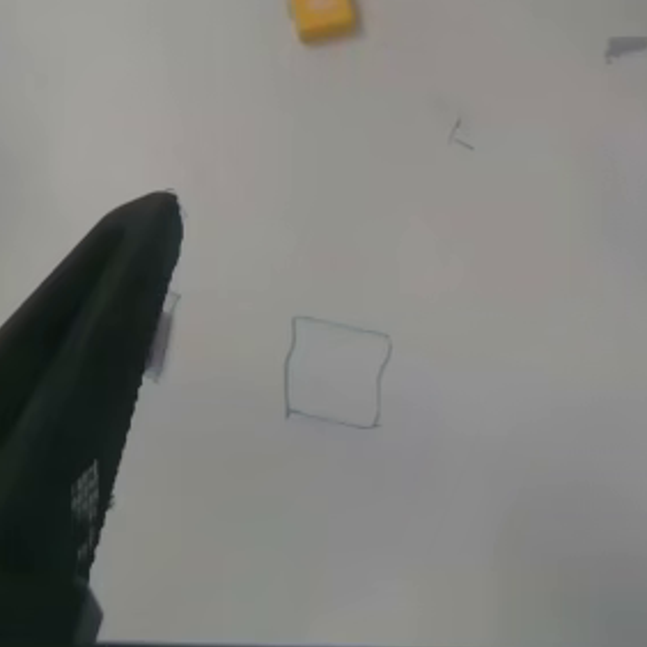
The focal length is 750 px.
- width across the square near (338, 359) (centimetres): 5
